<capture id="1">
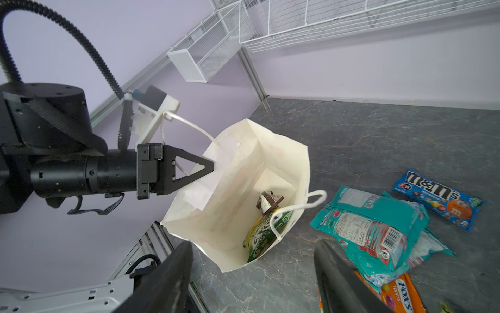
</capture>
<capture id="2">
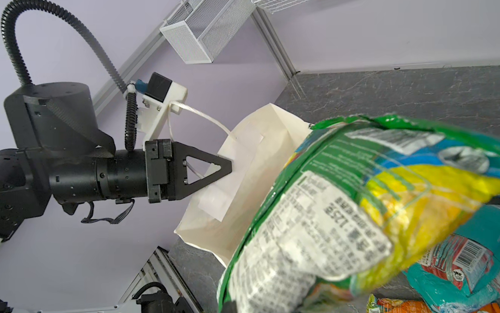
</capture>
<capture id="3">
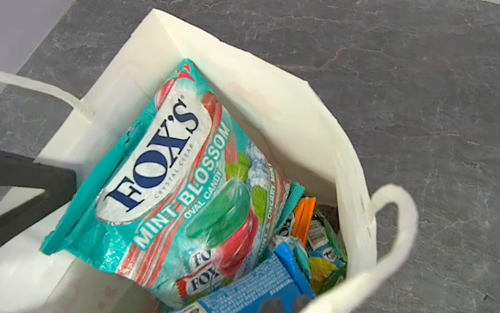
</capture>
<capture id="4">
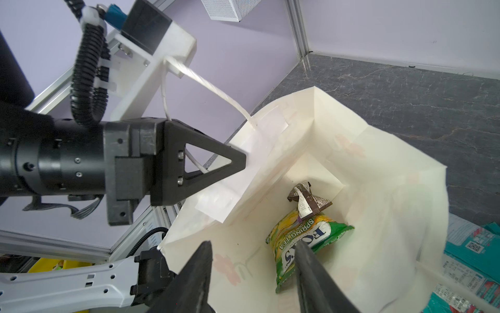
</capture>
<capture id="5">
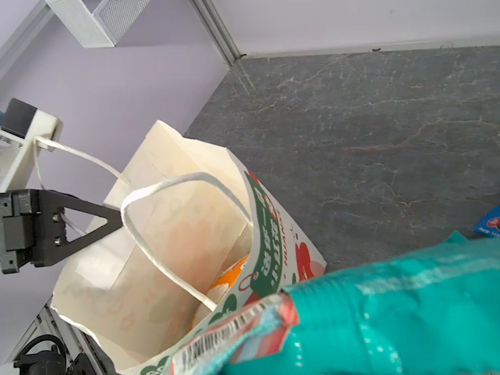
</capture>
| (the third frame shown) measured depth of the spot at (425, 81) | 49.4 centimetres |
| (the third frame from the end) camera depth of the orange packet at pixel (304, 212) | 28.5 centimetres |
